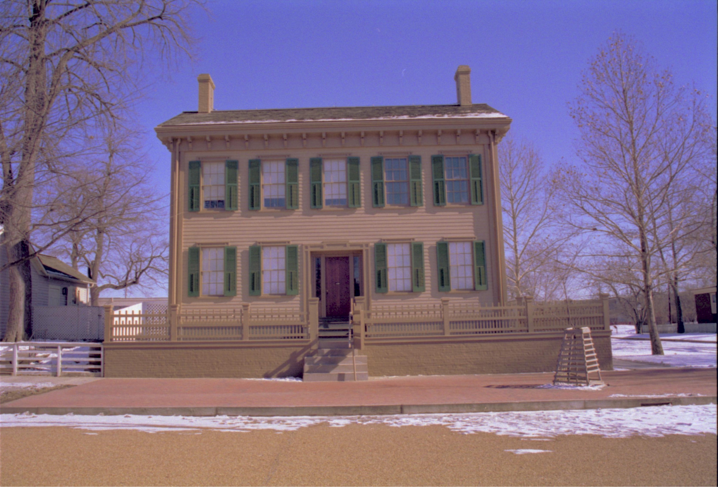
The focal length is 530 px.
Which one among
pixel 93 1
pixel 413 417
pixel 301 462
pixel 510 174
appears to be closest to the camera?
pixel 301 462

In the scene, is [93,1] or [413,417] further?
[93,1]

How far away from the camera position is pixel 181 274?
1630 cm

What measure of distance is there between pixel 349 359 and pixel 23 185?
27.3 ft

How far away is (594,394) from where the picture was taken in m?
9.55

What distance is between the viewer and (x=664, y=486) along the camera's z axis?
4801mm

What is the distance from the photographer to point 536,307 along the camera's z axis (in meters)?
14.2

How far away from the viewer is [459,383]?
1188cm

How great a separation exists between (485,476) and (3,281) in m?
23.5

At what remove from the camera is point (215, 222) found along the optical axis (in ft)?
54.6

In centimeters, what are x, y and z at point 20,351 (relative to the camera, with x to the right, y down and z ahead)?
(-911, 289, 1419)

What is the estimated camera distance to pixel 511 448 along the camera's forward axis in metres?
6.12

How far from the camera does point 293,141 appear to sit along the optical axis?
16.9 metres

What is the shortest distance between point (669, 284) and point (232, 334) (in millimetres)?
19231

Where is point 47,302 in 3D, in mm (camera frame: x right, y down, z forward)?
(-14760, 2813, 24984)

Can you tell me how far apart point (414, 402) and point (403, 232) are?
320 inches

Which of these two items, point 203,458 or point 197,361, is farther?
point 197,361

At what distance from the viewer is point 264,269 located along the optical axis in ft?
53.8

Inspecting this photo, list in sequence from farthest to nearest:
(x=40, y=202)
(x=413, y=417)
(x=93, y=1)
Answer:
(x=93, y=1) → (x=40, y=202) → (x=413, y=417)

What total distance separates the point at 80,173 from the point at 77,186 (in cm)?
96

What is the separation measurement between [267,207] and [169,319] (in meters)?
4.71

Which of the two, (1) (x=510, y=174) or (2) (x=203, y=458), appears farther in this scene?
(1) (x=510, y=174)

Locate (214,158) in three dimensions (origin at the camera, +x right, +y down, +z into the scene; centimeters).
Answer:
(-461, -273, 1688)
